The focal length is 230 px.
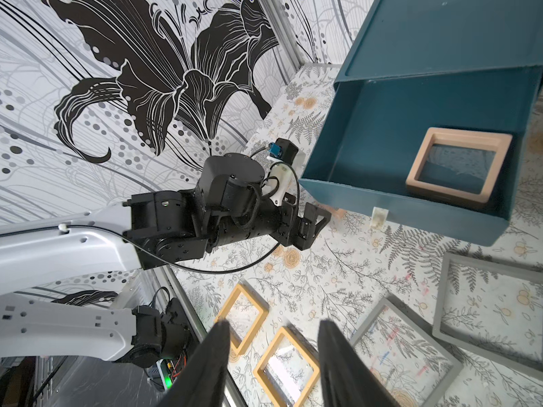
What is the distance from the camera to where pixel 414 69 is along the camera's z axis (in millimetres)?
235

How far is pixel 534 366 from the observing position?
0.257 meters

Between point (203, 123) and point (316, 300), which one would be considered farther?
point (203, 123)

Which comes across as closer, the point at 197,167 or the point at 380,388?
the point at 380,388

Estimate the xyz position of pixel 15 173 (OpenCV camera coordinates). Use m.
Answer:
(-0.537, -0.059, 0.480)

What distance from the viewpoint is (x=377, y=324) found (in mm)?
349

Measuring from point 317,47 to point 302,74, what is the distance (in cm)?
7.8

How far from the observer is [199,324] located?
1.716 feet

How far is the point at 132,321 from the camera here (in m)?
0.396

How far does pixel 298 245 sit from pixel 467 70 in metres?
0.278

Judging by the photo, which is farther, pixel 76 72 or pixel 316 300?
pixel 76 72

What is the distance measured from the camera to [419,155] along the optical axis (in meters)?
0.249

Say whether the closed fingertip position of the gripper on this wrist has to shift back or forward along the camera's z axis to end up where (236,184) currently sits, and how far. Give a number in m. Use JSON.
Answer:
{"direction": "forward", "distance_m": 0.176}

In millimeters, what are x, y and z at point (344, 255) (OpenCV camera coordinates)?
(134, 89, 418)

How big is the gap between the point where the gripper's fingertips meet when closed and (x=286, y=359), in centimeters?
36.3

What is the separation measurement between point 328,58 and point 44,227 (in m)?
0.740

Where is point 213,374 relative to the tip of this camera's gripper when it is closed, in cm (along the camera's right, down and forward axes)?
(-2.0, 0.0, -2.4)

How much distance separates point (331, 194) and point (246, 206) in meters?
0.109

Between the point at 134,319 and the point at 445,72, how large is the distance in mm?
541

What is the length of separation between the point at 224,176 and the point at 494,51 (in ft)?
0.908

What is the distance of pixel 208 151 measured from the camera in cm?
72.6

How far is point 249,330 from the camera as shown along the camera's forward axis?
1.434 ft

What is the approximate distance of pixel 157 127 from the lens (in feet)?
1.992

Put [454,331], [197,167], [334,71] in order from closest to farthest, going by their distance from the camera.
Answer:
[454,331], [334,71], [197,167]

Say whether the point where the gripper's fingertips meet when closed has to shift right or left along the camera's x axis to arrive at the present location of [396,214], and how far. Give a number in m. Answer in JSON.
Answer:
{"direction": "right", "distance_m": 0.127}

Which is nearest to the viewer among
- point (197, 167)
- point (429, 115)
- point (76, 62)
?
point (429, 115)

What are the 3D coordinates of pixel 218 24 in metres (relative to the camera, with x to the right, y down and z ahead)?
(-0.138, -0.436, 0.594)
